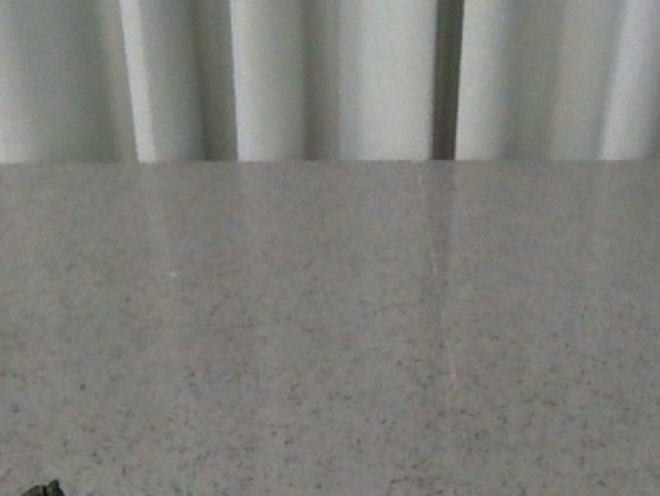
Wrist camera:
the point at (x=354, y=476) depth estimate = 34 centimetres.
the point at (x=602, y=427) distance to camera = 37 centimetres.
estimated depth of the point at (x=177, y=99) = 69 centimetres.
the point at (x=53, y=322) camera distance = 45 centimetres.
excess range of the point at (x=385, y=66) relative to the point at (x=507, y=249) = 14 centimetres.
